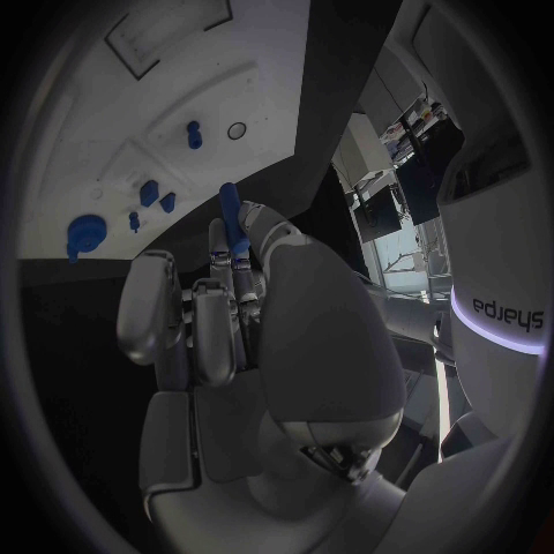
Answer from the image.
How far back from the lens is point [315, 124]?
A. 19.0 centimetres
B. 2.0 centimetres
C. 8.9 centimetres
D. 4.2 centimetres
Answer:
A
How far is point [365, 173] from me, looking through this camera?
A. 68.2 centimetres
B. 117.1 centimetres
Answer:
B
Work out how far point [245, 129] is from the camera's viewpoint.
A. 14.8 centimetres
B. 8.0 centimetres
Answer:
A
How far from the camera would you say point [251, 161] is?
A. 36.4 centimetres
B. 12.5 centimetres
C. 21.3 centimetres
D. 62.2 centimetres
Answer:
C
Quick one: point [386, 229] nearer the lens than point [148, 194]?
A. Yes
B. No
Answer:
B
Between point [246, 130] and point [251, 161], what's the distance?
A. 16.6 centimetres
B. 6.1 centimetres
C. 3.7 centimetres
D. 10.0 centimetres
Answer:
B
